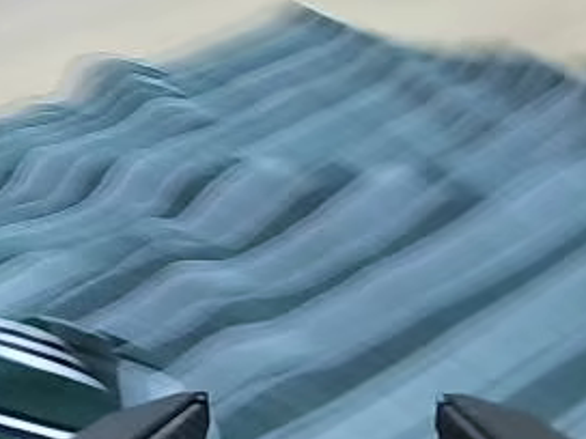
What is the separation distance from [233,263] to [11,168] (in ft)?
0.45

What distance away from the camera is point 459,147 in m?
0.27

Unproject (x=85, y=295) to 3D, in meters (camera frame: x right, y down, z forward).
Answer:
(-0.067, 0.025, 0.211)

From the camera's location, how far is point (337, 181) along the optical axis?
25.5 centimetres

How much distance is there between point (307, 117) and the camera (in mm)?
311

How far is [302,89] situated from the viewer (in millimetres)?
340

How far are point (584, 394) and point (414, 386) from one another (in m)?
0.04

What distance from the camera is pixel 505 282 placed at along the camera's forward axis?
19.7 cm

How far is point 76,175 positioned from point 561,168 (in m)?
0.19

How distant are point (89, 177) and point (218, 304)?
11.2 centimetres

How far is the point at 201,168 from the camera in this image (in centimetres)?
27.6

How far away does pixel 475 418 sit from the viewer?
80 millimetres

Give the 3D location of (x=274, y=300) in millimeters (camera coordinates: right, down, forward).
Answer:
(-6, 25, 201)

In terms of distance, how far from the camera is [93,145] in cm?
30.6

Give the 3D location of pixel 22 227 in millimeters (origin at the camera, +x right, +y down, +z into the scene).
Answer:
(-104, 4, 257)

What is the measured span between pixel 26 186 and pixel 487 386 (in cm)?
21.0

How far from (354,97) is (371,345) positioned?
16.8 cm

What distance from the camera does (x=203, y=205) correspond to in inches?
9.95
